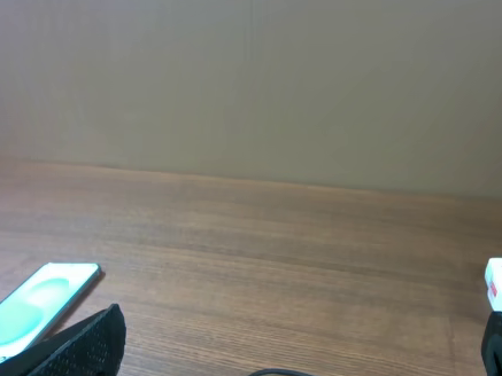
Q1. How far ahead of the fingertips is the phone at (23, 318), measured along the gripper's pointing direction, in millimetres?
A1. Roughly 189 mm.

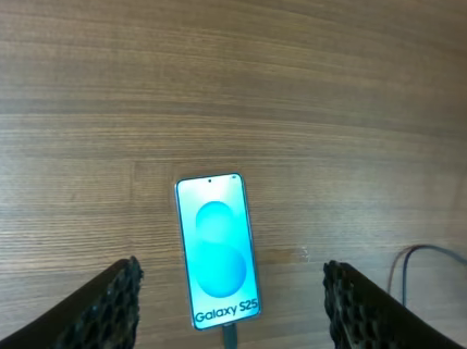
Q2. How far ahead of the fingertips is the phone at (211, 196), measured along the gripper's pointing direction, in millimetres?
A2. Roughly 226 mm.

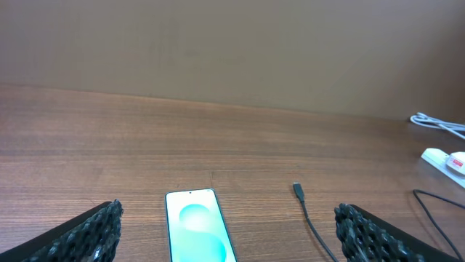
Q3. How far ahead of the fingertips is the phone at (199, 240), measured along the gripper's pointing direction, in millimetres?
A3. Roughly 114 mm.

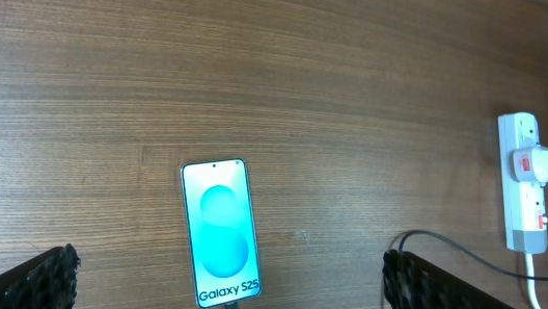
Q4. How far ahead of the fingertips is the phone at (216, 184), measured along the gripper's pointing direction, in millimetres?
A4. Roughly 225 mm.

